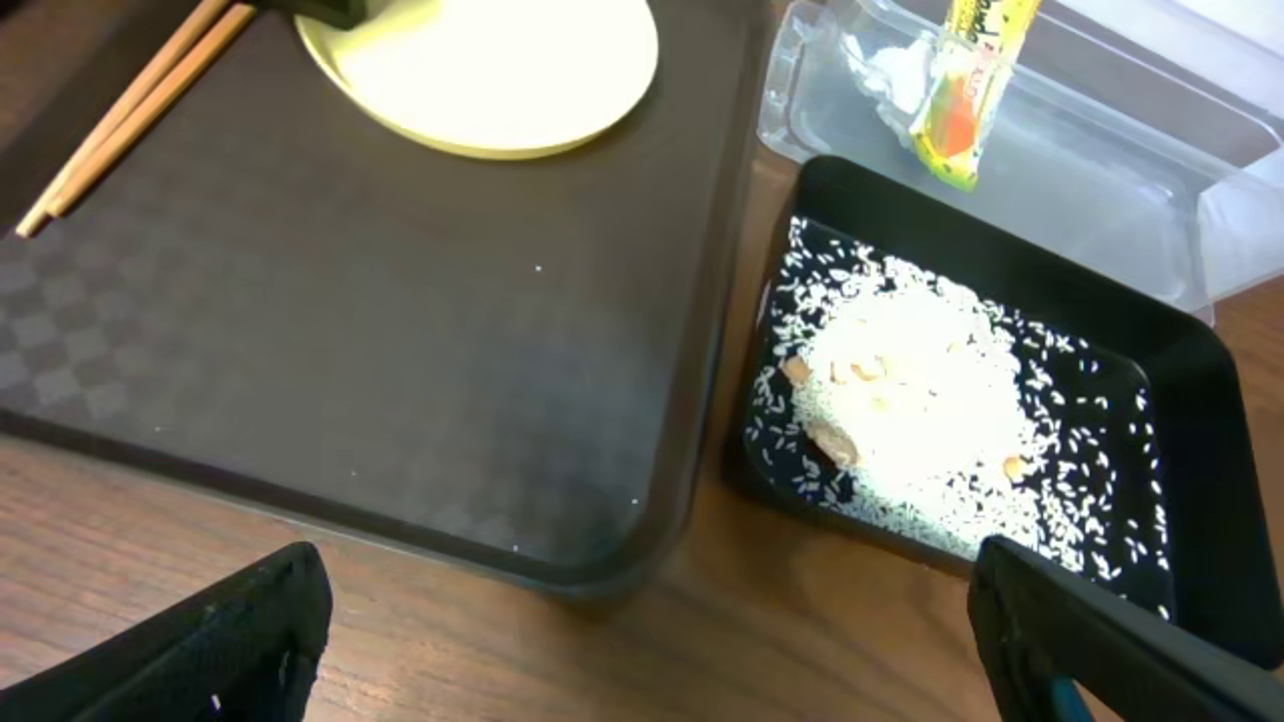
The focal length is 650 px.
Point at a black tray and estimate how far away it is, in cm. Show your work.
Location: (372, 329)
Edge pixels: (82, 204), (722, 306)
Size in the image = √((722 - 82)² + (306 - 204)²) = 648 px
True size ≈ 28.0 cm
Distance from the camera = focal length · true size / size in the image = 650 · 28.0 / 648 = 28.1 cm
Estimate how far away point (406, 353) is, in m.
0.276
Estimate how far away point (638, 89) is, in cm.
36.0
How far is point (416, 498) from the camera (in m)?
0.254
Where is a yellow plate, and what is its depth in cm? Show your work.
Location: (496, 79)
Edge pixels: (334, 80), (651, 80)
Size in the image = 651 - 334 = 317 px
True size ≈ 16.5 cm
Distance from the camera = focal length · true size / size in the image = 650 · 16.5 / 317 = 33.8 cm
